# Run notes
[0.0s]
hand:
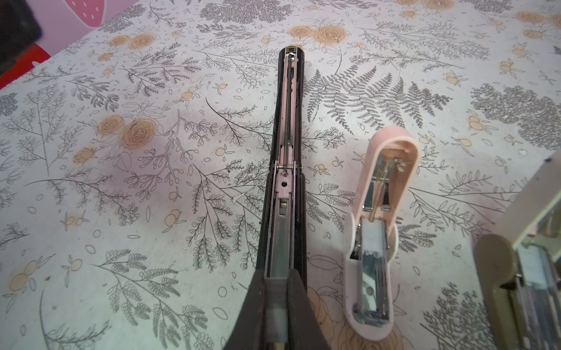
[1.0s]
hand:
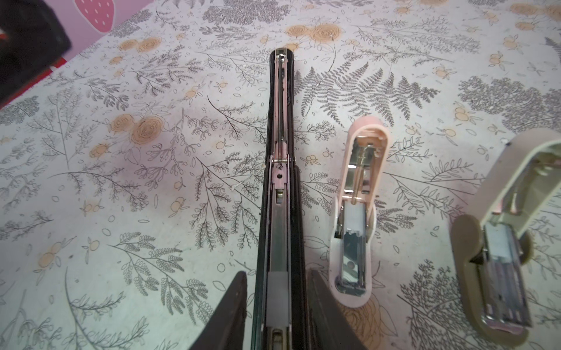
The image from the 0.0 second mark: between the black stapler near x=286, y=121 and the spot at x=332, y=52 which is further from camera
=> spot at x=332, y=52
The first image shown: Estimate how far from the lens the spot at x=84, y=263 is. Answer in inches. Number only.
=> 5.9
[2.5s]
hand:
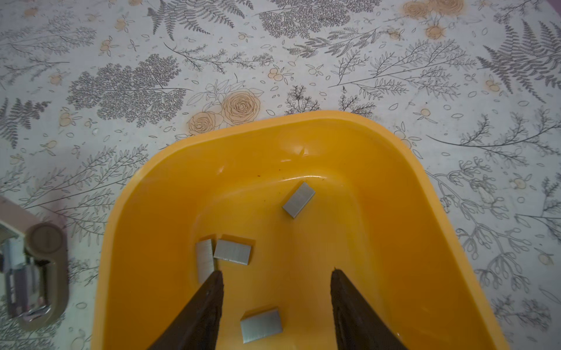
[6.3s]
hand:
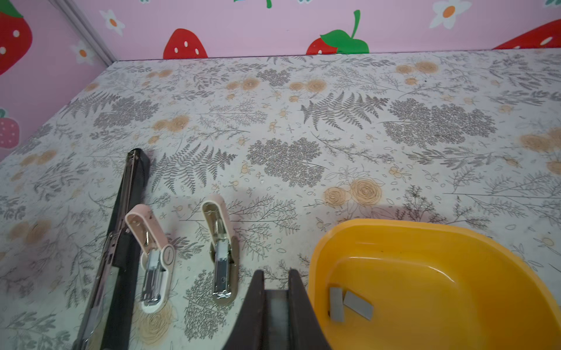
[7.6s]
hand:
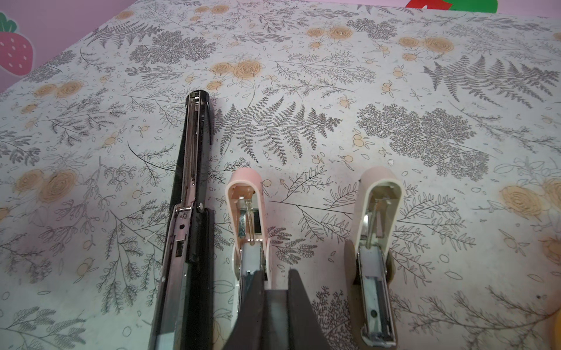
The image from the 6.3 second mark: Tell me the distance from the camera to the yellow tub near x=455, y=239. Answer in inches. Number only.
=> 6.6
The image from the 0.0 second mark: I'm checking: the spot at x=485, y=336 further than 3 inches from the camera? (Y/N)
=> Y.
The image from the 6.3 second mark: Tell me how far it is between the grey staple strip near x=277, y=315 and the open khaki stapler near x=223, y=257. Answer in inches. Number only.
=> 6.4
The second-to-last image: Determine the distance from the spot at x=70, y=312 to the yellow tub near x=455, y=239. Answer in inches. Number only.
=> 16.5
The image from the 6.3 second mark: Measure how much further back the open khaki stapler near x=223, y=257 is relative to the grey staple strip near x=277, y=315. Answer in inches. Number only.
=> 5.7
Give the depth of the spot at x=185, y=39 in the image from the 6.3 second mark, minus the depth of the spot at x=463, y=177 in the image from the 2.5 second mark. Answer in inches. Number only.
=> 15.2
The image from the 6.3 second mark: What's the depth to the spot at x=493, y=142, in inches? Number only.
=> 10.9
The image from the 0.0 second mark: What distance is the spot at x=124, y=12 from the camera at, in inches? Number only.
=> 13.9
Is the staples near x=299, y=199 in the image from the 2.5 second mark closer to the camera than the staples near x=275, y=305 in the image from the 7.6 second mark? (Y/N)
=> N.
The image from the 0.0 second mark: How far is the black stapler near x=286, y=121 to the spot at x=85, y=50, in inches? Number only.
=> 14.1
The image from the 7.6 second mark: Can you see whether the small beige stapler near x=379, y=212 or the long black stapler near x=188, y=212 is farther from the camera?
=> long black stapler
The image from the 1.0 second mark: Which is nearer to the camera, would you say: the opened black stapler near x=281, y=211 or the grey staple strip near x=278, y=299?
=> grey staple strip
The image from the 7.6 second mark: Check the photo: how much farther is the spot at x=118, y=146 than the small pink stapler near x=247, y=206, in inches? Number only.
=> 4.4
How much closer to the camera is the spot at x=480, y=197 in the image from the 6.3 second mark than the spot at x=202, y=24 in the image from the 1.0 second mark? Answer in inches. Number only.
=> 3.7
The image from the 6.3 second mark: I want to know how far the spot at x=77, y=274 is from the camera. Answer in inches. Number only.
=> 10.2
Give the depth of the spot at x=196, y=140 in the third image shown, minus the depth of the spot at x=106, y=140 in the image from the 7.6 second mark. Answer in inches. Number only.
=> -5.3
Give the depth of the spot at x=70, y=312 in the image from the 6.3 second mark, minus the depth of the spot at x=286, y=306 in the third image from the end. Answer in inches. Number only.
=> 3.9
